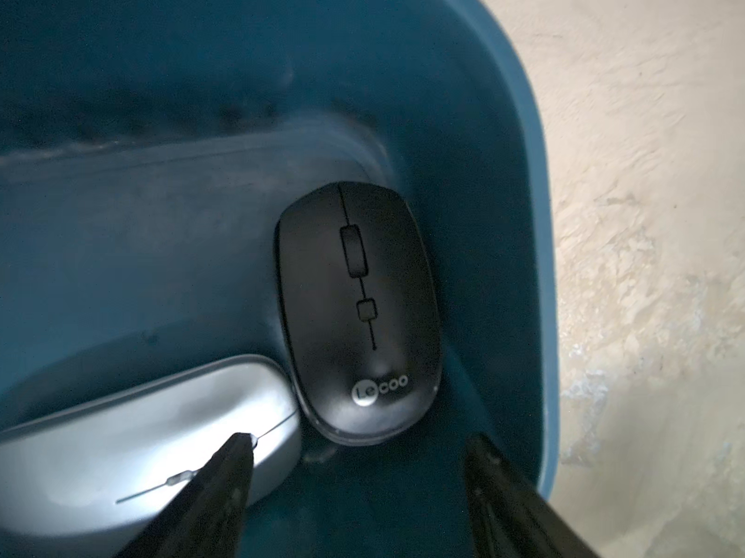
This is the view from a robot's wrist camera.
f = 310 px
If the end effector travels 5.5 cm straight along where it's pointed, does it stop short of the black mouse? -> No
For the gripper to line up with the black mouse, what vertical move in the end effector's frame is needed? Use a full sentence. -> The end-effector-frame vertical offset from the gripper line to the black mouse comes out to 2.2 cm up.
